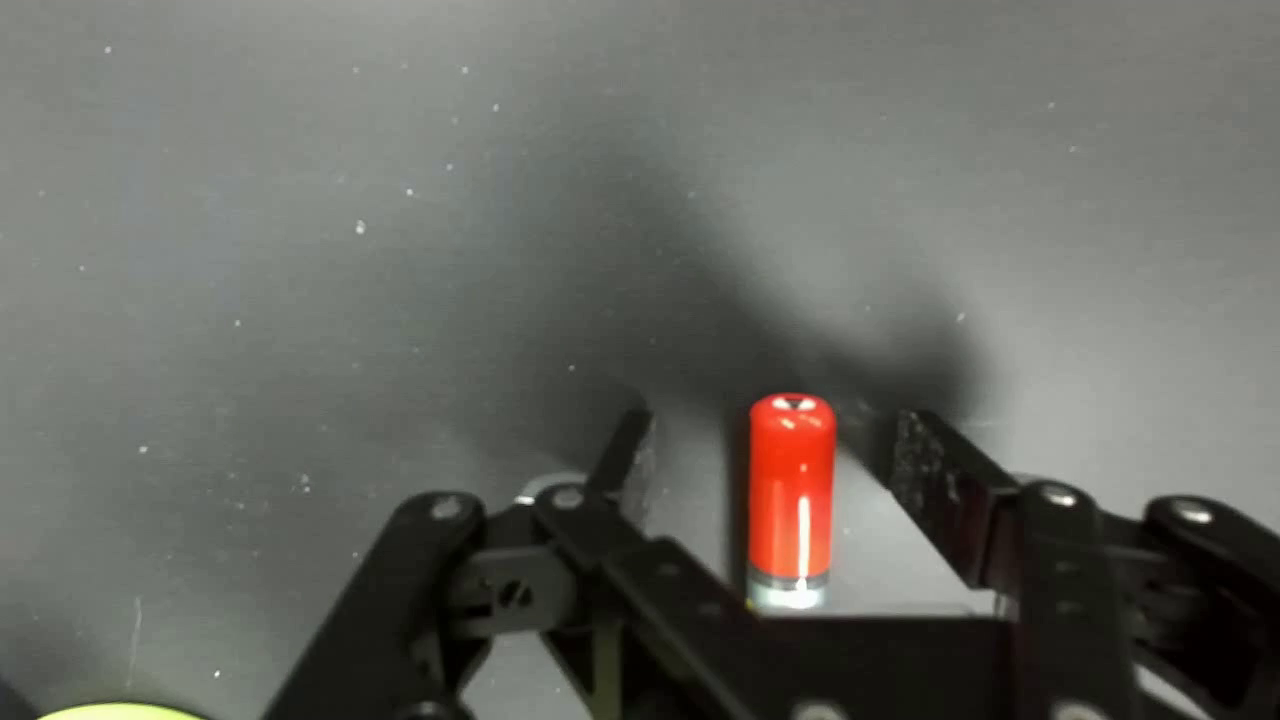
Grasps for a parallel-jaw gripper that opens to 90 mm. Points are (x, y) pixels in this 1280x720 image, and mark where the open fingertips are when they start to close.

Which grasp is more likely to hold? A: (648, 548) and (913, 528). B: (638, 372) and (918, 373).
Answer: A

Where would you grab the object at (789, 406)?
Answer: [[697, 488], [872, 487]]

